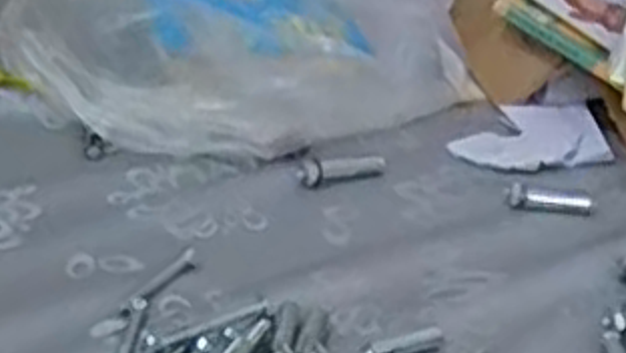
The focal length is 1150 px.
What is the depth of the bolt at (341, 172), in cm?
67.3
